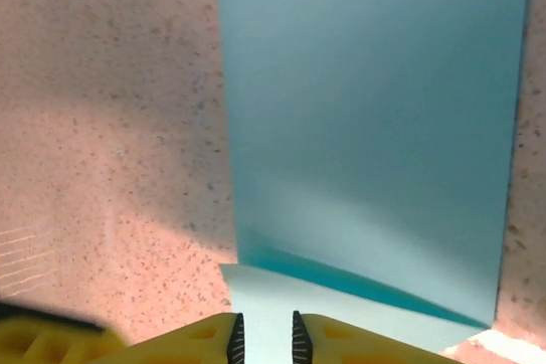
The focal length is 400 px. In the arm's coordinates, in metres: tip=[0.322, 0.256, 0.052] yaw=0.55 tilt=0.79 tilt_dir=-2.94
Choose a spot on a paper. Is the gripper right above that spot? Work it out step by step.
Paper: pixel (372, 53)
Where the gripper would land: (367, 272)
Offset right in the picture ≈ -0.001 m
Offset up in the picture ≈ 0.066 m
Picture right, in the arm's axes = (cos(yaw), sin(yaw)) = (cos(0.55), sin(0.55)) = (0.853, 0.523)
Picture up, in the arm's axes = (-sin(yaw), cos(yaw)) = (-0.523, 0.853)
Move = offset right * picture right + offset up * picture up = -0.001 * (0.853, 0.523) + 0.066 * (-0.523, 0.853) = (-0.035, 0.056) m
Target = tip + move = (0.322, 0.256) + (-0.035, 0.056) = (0.287, 0.312) m
Length of the move = sqrt((-0.035)^2 + 0.056^2) = 0.066 m
Lined up (within 0.02 m)? 0.066 >= 0.02, so no
